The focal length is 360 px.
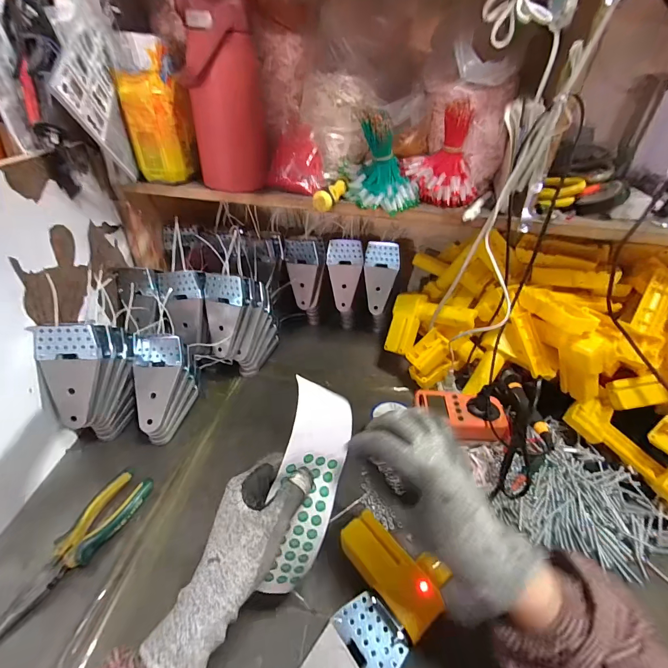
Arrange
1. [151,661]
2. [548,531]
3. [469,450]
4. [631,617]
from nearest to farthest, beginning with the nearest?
1. [151,661]
2. [631,617]
3. [548,531]
4. [469,450]

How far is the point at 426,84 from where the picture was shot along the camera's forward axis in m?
0.482

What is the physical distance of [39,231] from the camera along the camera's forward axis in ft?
1.433

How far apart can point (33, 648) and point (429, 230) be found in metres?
0.831

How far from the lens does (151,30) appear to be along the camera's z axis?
19.86 inches

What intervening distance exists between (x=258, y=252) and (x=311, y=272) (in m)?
0.104

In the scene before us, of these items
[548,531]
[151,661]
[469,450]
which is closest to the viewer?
[151,661]

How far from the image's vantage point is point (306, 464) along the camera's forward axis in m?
0.339

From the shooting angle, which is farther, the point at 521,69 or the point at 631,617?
the point at 521,69

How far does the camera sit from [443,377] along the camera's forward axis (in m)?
0.620

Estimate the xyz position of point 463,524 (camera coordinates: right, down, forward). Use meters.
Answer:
(0.097, 0.142, 0.266)

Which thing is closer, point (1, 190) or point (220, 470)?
point (1, 190)

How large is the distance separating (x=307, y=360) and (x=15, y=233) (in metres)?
0.472

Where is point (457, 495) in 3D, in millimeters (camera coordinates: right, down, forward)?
(93, 122, 270)

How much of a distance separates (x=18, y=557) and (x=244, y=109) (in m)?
0.601

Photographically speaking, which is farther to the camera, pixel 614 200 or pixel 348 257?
pixel 348 257

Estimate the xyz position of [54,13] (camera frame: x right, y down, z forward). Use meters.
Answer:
(-0.304, -0.348, 0.387)

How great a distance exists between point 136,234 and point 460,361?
22.55 inches

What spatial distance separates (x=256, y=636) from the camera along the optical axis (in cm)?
35.9

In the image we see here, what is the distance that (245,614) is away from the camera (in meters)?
0.369

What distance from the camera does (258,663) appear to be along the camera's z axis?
0.344 m

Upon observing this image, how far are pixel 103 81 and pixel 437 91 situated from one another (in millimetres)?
425

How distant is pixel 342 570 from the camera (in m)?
0.403
